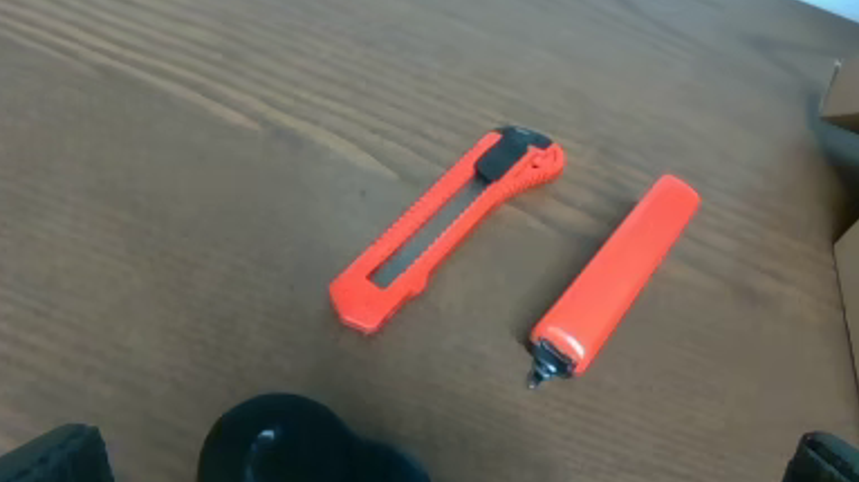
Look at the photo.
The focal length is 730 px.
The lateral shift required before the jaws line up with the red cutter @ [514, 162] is 3.2 centimetres right.
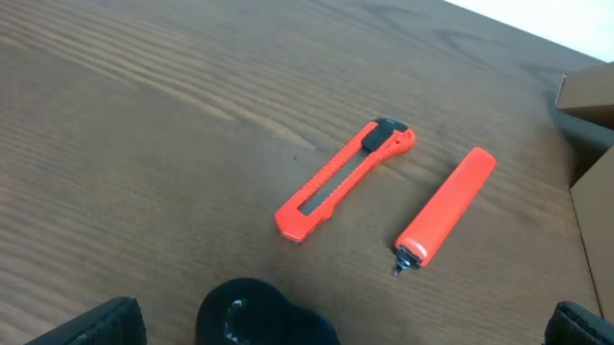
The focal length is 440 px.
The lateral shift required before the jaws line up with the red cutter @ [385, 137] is 3.2 centimetres right.
